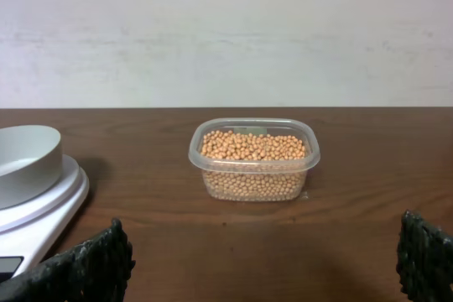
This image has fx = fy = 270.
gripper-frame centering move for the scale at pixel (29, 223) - Left: 235 mm and down: 112 mm
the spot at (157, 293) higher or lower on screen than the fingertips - Lower
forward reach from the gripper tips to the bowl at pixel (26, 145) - 223 mm
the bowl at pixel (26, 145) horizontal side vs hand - Left
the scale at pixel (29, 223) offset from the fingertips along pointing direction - 147 mm
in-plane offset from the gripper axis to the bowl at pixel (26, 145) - Left: 280 mm and down: 59 mm
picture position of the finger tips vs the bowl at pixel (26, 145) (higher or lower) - Lower
